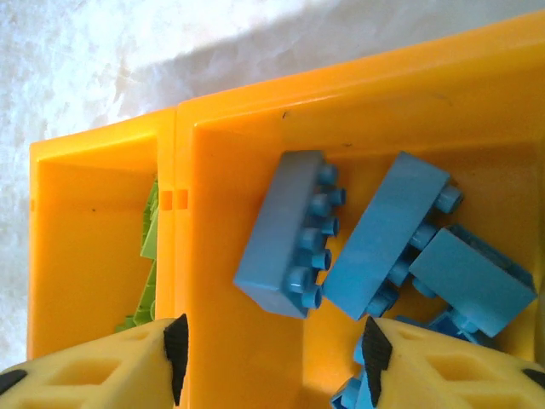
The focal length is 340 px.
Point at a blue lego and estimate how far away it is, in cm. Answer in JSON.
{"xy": [286, 253], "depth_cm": 12.3}
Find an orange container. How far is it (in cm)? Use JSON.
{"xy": [456, 101], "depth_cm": 8.8}
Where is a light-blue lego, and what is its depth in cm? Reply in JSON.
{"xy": [487, 289], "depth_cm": 10.3}
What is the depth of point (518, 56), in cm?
6.8
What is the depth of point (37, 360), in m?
0.067
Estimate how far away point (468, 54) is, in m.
0.071
